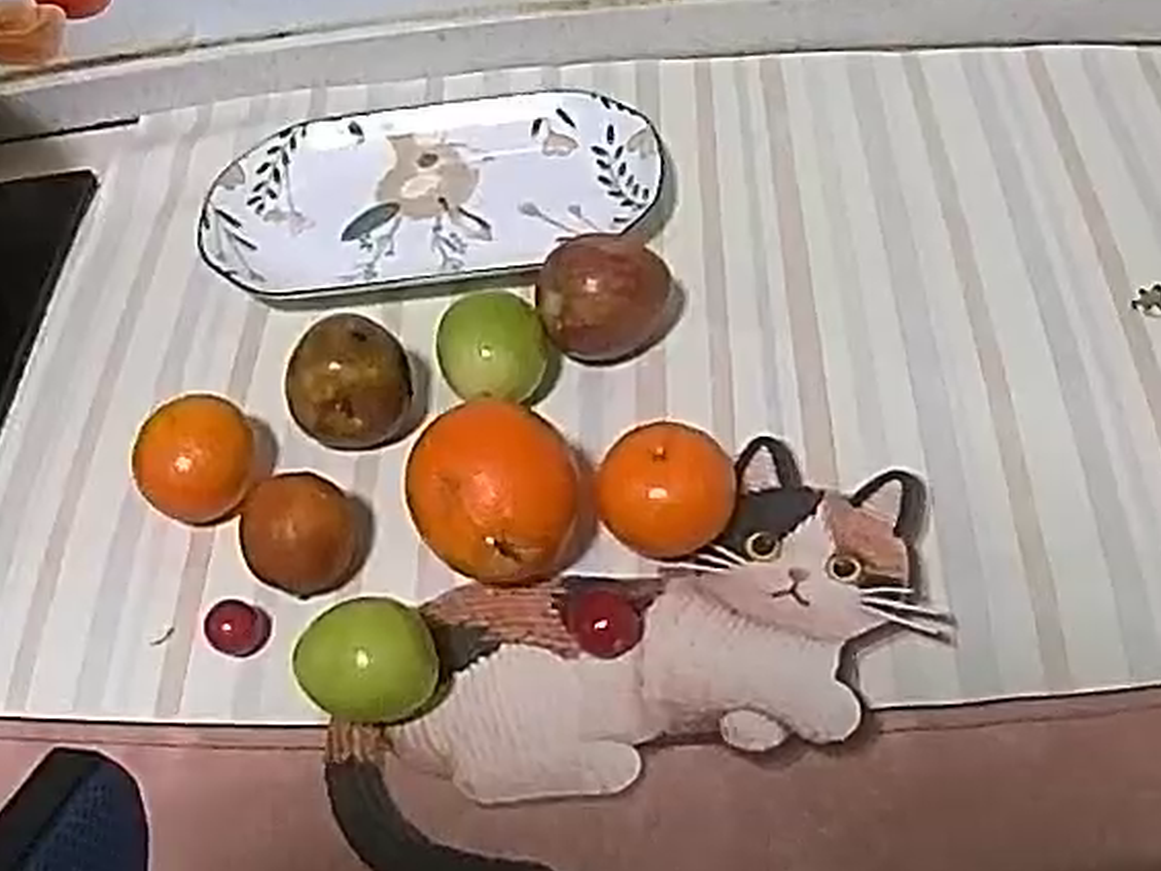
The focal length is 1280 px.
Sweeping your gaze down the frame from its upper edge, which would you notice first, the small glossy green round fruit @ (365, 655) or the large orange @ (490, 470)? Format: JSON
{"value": "the large orange"}
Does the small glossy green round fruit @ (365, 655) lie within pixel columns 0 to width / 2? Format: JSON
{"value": "yes"}
